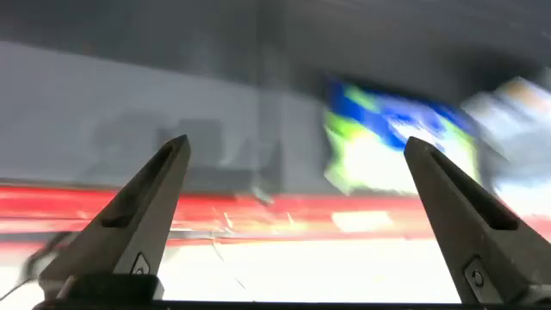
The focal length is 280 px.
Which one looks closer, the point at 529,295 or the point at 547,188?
the point at 529,295

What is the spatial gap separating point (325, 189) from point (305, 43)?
0.685 feet

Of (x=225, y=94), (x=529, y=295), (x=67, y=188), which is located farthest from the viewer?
(x=225, y=94)

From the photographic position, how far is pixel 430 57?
18.59 inches

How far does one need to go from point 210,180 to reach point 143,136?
8.5 cm

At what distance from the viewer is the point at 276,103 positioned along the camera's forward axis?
36.2 centimetres

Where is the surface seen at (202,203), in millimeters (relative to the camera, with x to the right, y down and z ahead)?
(-79, 54, 309)

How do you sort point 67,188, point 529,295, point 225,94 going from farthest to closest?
1. point 225,94
2. point 67,188
3. point 529,295

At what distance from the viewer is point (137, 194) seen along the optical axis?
8.7 cm

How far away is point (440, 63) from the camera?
1.561 feet

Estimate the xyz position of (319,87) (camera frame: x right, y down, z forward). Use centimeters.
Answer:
(6.2, -9.3, 38.8)

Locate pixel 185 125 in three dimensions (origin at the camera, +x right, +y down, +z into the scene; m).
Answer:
(-0.101, -0.033, 0.317)

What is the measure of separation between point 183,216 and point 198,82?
0.515 ft

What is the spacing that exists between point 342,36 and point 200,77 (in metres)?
0.23

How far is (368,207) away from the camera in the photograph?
0.37m

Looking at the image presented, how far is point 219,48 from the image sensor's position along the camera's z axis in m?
0.35

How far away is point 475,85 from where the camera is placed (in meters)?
0.49

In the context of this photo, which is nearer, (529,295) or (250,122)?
(529,295)

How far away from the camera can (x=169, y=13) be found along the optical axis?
0.34 meters

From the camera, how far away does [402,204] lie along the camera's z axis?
0.39 metres

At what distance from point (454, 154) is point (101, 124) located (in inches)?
16.45

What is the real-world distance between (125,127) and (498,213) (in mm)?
313

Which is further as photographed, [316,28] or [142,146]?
[316,28]
